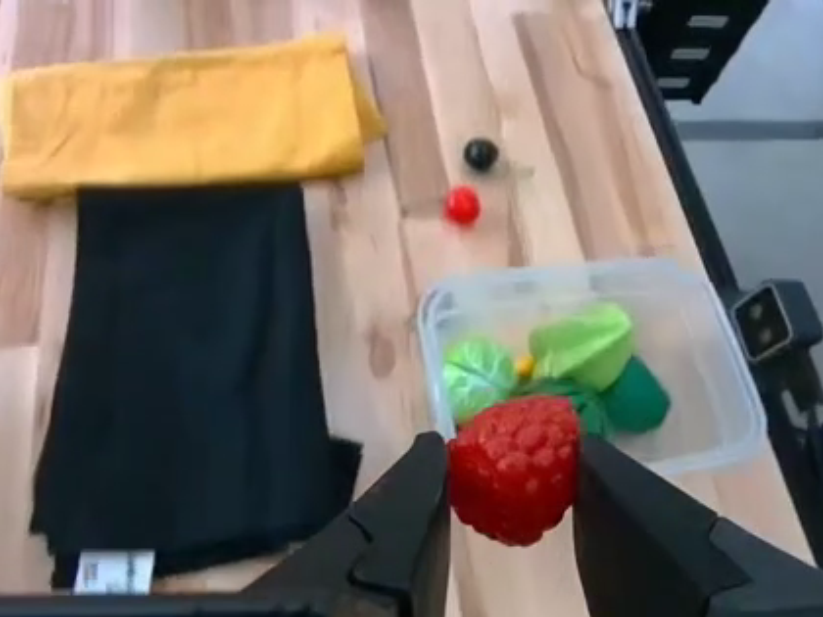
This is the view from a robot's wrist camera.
Which way must you shift to be aligned with the black cloth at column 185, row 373: left or right?
Answer: Left
Which way must you shift to be aligned with the small white tag: left or right?
Answer: Left
I'm the arm. In my wrist camera, how far is the small white tag above or below where I'm pointing?
Answer: 15.8 cm down
How far forward, along the gripper's axis, is the black cloth from the tips of the jaws?
Answer: 25.2 cm
Would the small white tag remain out ahead of the end effector after it moves 9.2 cm forward? (Y/N)
Answer: Y
